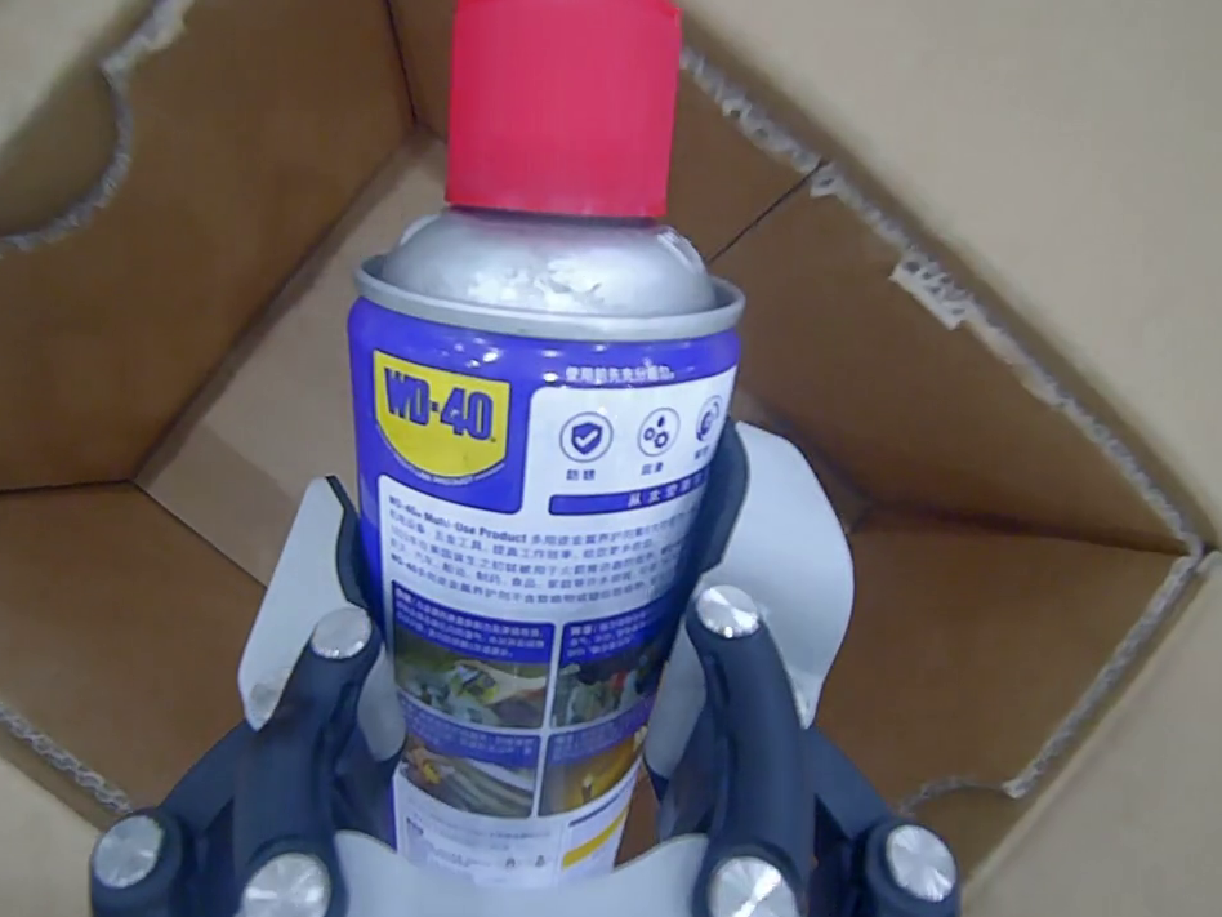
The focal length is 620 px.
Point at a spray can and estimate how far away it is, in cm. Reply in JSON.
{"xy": [540, 403], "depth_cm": 7.7}
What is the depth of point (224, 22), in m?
0.156
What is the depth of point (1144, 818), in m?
0.144
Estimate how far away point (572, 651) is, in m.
0.097
